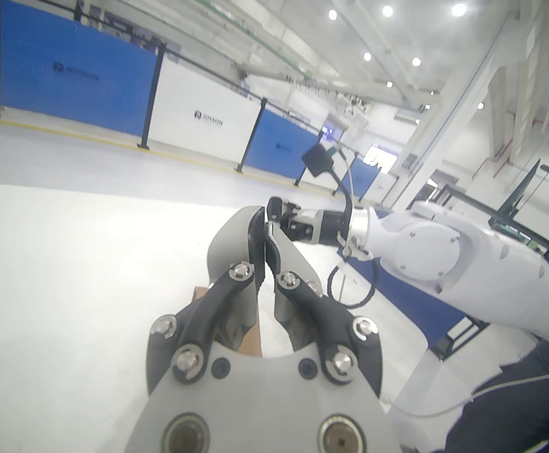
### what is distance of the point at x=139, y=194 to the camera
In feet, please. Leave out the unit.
5.7

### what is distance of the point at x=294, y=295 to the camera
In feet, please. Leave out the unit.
0.3

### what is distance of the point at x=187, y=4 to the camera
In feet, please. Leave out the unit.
12.2

